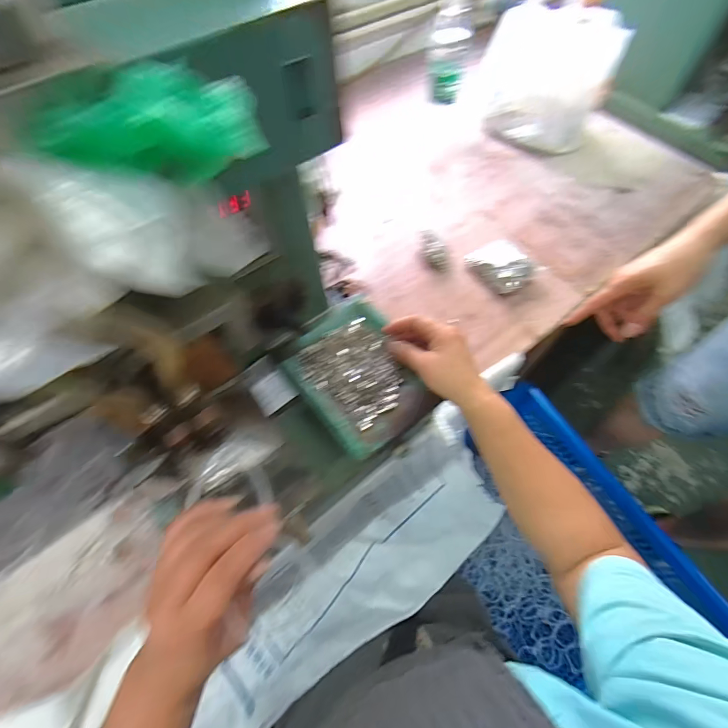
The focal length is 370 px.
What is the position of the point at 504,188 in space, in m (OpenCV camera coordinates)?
(0.278, -0.345, 0.700)

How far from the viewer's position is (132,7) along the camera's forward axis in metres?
0.24

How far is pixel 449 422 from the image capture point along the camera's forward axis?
0.48 m

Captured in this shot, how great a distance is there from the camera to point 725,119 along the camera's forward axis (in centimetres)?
73.7

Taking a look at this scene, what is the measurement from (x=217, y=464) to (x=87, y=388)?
0.13 meters

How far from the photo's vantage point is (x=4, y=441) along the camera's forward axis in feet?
0.65

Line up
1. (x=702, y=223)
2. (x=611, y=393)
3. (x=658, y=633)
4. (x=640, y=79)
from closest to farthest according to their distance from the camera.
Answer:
(x=658, y=633), (x=702, y=223), (x=640, y=79), (x=611, y=393)

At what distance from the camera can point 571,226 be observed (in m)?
0.65

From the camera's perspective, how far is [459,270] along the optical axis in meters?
0.61

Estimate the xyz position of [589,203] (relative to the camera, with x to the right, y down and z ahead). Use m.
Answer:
(0.436, -0.307, 0.672)

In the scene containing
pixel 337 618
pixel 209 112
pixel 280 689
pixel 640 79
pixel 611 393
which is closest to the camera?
pixel 209 112

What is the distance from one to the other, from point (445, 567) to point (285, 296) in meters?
0.46

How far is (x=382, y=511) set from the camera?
0.63 meters

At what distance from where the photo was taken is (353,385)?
0.45m

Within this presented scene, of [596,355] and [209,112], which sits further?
[596,355]

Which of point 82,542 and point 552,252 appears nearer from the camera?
point 82,542

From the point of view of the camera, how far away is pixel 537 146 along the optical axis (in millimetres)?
733

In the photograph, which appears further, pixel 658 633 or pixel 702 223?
pixel 702 223

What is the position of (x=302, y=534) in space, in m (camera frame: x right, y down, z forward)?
(-0.058, 0.166, 0.361)

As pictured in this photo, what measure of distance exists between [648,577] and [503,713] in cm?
15.8

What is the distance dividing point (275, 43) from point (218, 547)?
11.56 inches

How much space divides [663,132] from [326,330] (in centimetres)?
89.8

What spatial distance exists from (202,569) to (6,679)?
37.1 centimetres
